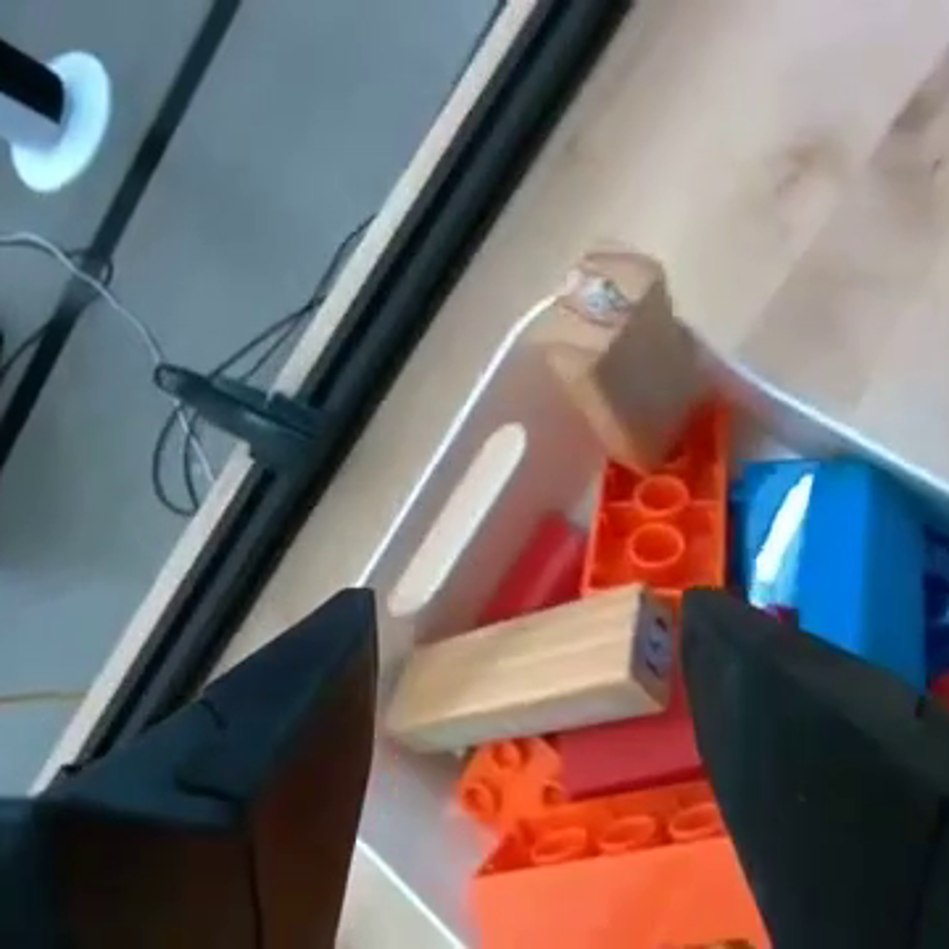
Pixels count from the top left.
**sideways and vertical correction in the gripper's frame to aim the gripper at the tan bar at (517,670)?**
Right: 0.6 cm; down: 5.4 cm.

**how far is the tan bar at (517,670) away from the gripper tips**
9.4 cm.

